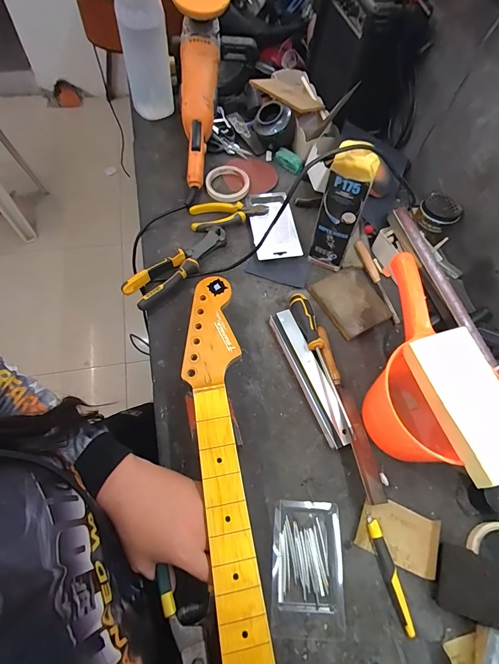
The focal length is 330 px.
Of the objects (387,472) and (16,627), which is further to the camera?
(387,472)

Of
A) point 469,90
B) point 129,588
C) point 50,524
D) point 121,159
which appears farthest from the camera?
point 121,159

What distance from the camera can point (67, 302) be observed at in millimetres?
1508

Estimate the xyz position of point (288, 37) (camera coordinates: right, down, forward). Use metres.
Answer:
(0.101, -0.758, 0.850)

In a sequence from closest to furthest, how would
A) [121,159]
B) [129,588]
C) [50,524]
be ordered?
[50,524] → [129,588] → [121,159]

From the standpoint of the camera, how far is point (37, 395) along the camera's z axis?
41.8 cm

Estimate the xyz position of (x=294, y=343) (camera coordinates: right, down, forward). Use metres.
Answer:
(0.074, 0.018, 0.539)

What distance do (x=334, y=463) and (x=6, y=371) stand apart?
0.45 meters

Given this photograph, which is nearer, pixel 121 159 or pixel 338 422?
pixel 338 422

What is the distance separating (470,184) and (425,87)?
0.818ft

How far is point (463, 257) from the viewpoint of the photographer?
24.04 inches

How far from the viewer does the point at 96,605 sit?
275 millimetres

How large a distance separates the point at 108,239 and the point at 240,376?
1.27m

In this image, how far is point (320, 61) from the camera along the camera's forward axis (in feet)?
2.52

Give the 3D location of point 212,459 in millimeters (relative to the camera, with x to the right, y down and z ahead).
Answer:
(-44, 153, 397)

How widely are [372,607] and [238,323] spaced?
1.392 ft

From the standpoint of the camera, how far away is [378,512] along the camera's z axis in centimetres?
45.2

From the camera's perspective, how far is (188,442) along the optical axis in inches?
18.74

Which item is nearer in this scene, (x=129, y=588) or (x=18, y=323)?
(x=129, y=588)

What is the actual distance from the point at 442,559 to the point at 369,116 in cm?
84.2

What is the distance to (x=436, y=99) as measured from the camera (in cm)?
64.4

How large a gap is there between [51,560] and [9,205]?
1580mm

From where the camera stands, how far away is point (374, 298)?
0.60m
